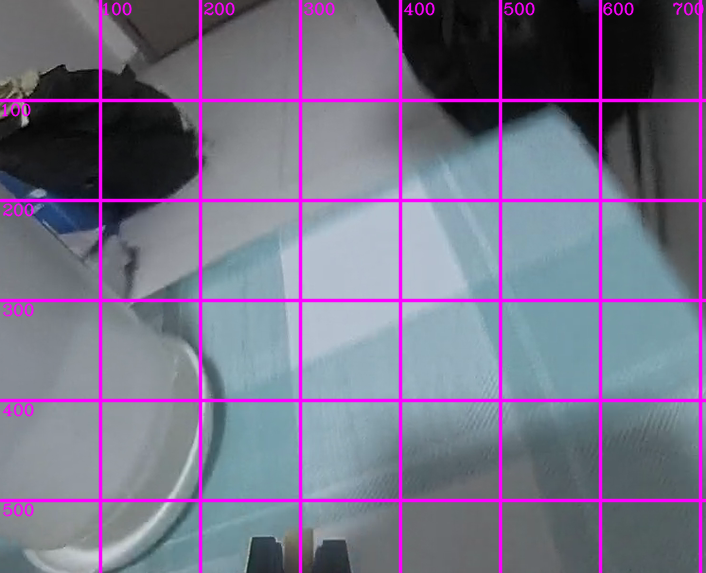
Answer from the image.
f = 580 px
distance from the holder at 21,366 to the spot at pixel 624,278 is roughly 20 centimeters
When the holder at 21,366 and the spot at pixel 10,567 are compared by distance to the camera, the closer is the holder at 21,366.
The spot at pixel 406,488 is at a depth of 18 centimeters.
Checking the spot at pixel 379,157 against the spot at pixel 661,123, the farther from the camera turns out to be the spot at pixel 379,157.
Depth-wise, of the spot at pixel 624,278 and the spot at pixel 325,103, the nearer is the spot at pixel 624,278.
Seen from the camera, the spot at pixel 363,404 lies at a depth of 20 centimeters.
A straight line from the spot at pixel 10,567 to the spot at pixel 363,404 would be 20 centimeters long.
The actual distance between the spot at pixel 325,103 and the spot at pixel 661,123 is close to 103 centimeters.
